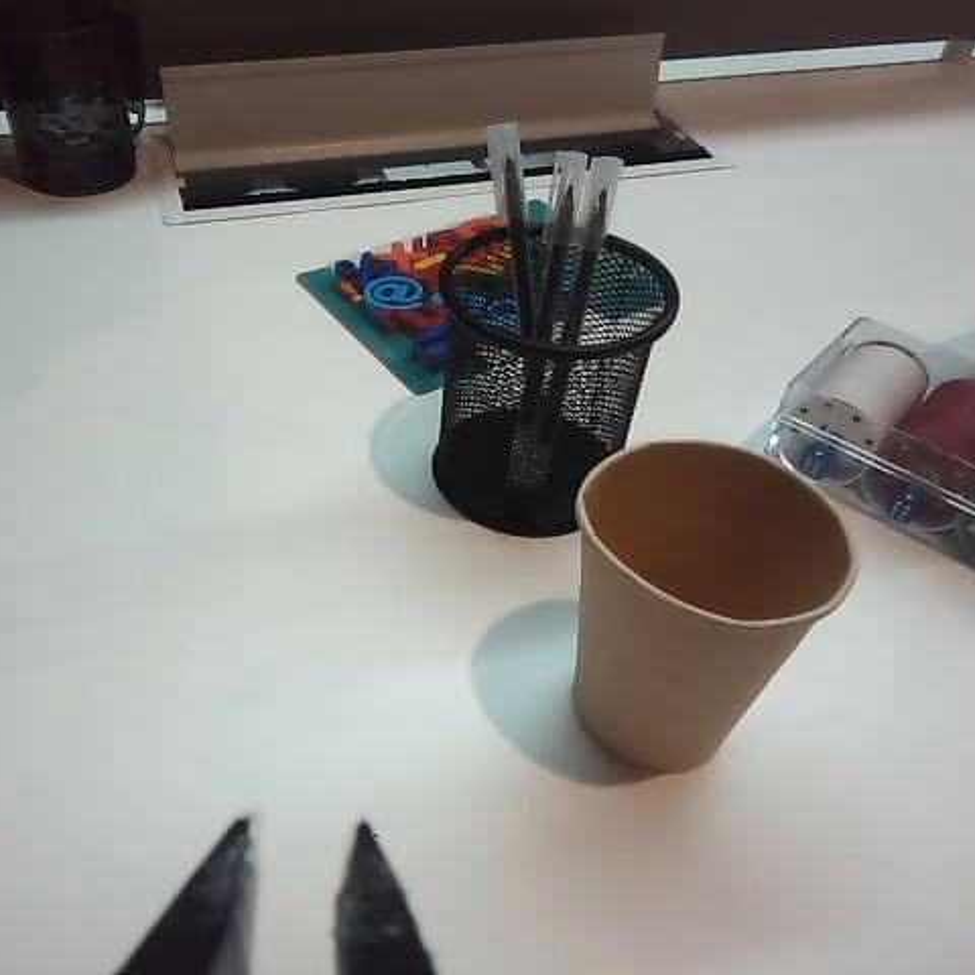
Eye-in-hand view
**Question:** Lateral offset direction of the tan paper cup @ x=713, y=553 relative to the TCP: left or right? Answer in a sentence.
**Answer:** To grasp the tan paper cup @ x=713, y=553, the jaws have to slide right.

**Question:** How far must the fingertips go to be at the pen container @ x=539, y=411? Answer in a sentence.
**Answer:** The gap between the jaw tips and the pen container @ x=539, y=411 is about 26.7 cm.

**Question:** How far does the hand have to reach forward to get level with the tan paper cup @ x=713, y=553? Answer in a sentence.
**Answer:** In the pointing direction, the distance still to close between the jaws and the tan paper cup @ x=713, y=553 is 19.8 cm.

